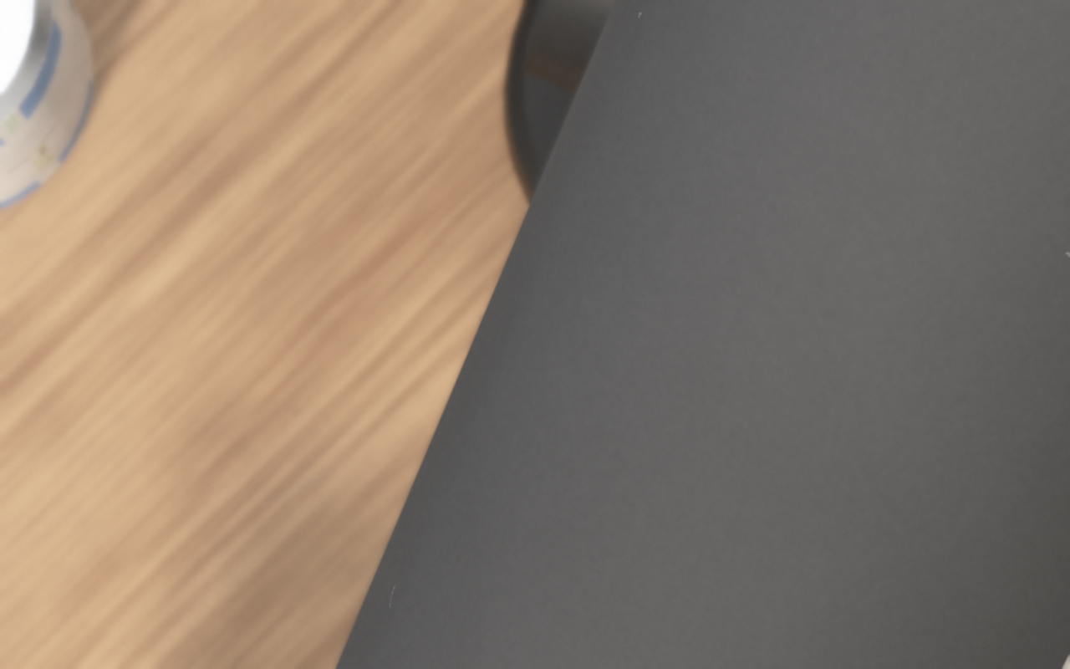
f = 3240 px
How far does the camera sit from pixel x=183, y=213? I'd estimate 83.3 cm.
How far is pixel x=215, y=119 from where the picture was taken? Depth: 83.6 cm.
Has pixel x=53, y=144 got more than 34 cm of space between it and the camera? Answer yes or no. Yes
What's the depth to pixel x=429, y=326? I'd estimate 83.4 cm.
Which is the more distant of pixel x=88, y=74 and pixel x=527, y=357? Pixel x=88, y=74, it's more distant.
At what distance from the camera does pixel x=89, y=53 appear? Depth: 82.2 cm.
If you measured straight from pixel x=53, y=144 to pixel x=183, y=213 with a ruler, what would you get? About 4.8 cm.
